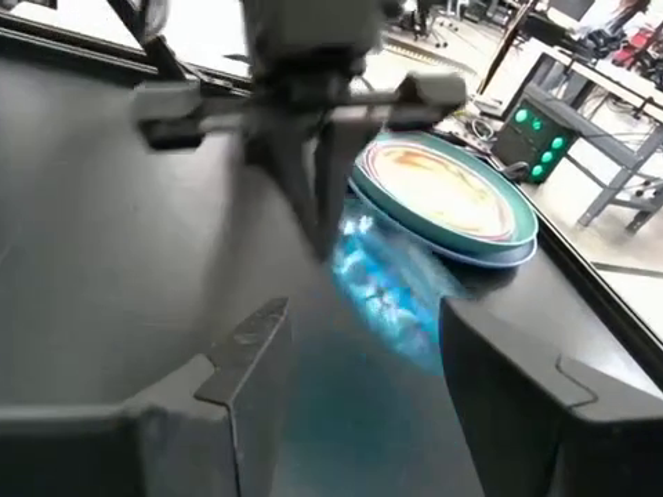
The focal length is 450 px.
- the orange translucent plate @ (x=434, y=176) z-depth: 56.8 cm.
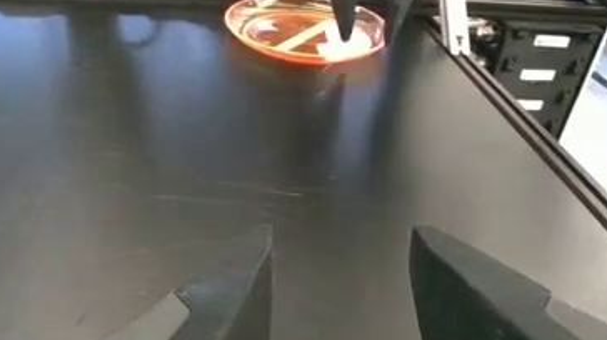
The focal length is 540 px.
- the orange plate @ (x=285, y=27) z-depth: 51.9 cm.
